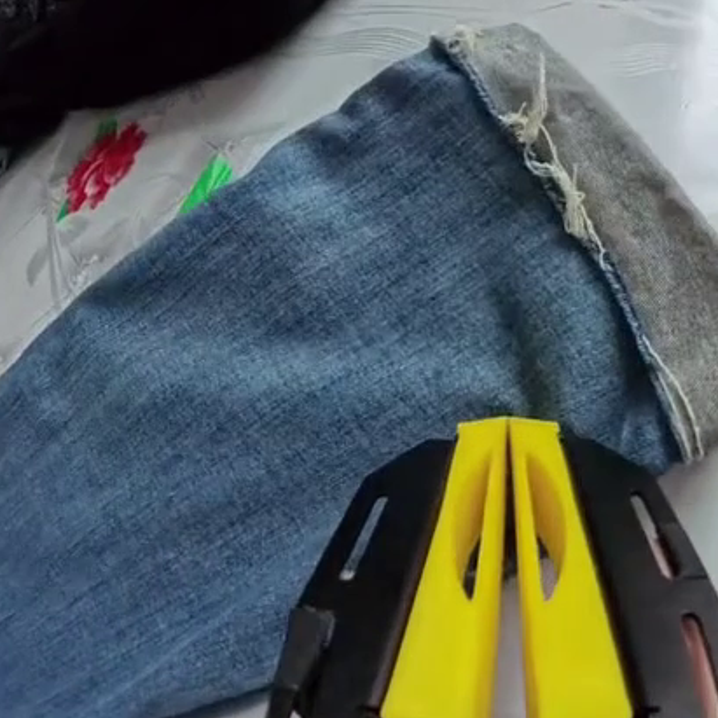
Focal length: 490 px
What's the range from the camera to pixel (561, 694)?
The camera is 51 mm from pixel (561, 694).
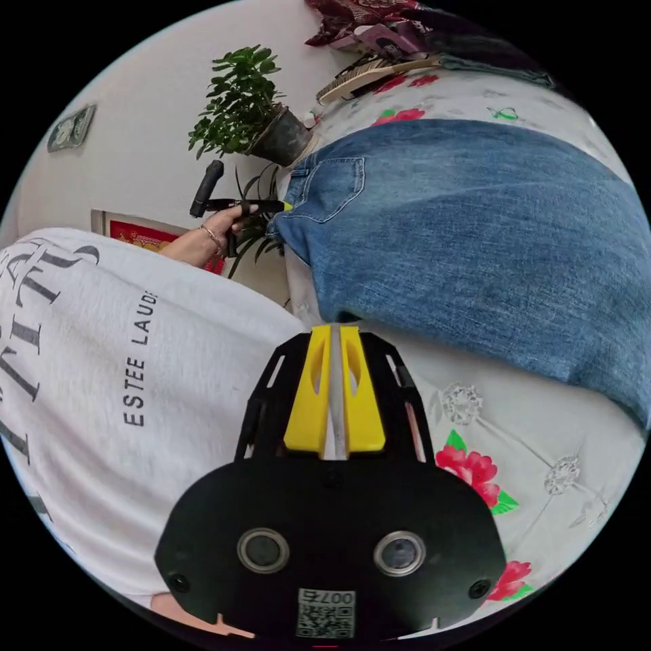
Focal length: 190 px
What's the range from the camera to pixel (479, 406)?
The camera is 100 mm from pixel (479, 406).
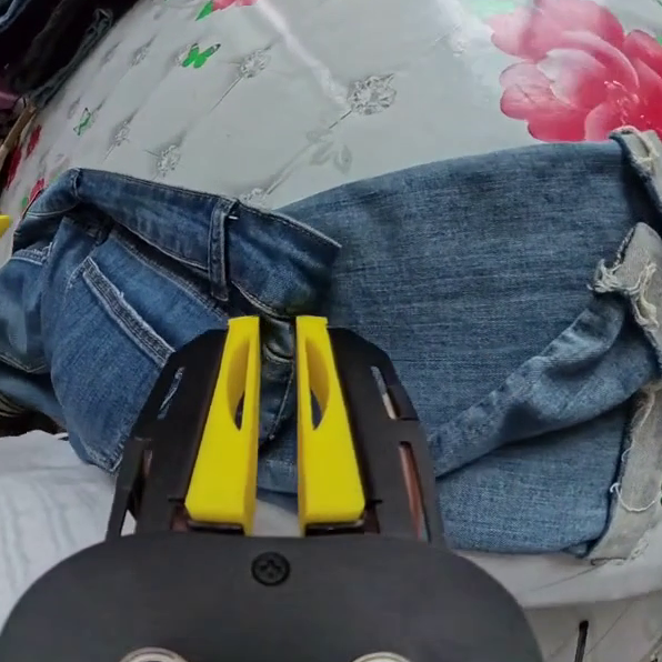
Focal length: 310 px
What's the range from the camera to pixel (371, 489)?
The camera is 66 mm from pixel (371, 489).
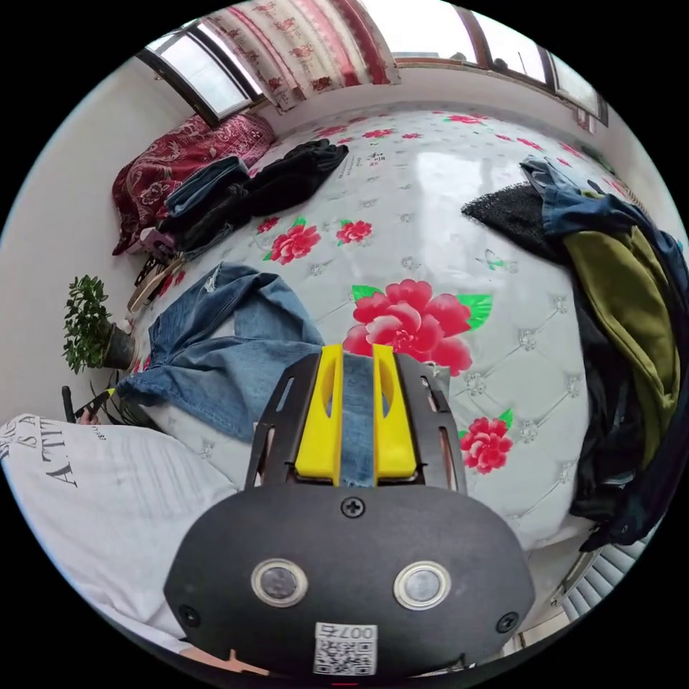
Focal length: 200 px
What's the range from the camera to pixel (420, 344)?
The camera is 302 mm from pixel (420, 344).
